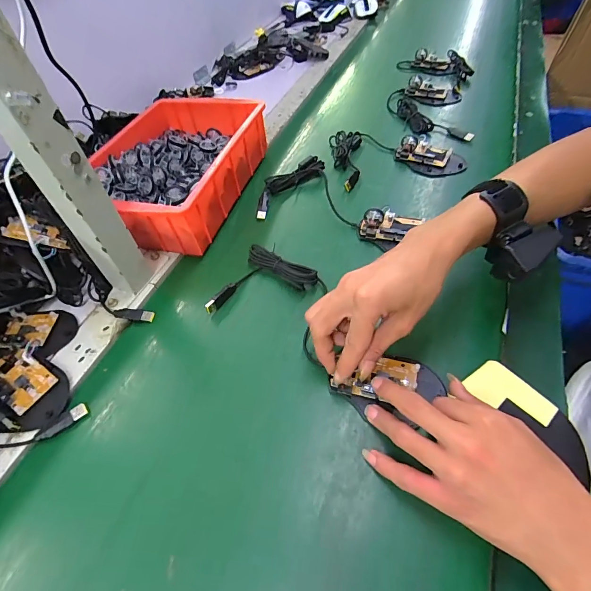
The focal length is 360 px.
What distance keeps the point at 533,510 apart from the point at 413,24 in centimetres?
143.9

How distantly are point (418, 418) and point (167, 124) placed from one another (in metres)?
0.62

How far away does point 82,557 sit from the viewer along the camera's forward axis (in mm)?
277

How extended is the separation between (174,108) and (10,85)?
0.39 m

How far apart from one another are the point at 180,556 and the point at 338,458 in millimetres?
143

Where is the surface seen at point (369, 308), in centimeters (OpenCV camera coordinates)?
(6.1, 1.1, 29.4)

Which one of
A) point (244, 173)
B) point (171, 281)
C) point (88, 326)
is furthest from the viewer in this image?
point (244, 173)

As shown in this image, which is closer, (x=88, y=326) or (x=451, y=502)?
(x=451, y=502)

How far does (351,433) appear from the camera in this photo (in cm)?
32.3

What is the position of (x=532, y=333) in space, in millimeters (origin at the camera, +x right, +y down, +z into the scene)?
(243, 39, 368)

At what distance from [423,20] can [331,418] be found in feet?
4.59

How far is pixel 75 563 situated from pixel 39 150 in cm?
32.9

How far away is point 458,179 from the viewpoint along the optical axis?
0.54 meters

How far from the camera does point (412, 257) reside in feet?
1.01

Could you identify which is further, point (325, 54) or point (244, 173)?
point (325, 54)

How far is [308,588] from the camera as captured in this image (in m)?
0.26

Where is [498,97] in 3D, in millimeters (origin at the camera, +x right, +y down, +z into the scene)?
(401, -392, 708)

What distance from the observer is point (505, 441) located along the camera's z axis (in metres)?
0.24

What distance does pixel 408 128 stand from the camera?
0.63 m

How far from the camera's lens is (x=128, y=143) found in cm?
56.1

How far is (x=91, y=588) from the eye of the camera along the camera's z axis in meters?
0.26

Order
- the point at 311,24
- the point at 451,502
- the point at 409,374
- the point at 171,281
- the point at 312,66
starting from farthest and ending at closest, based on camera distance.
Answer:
the point at 311,24
the point at 312,66
the point at 171,281
the point at 409,374
the point at 451,502
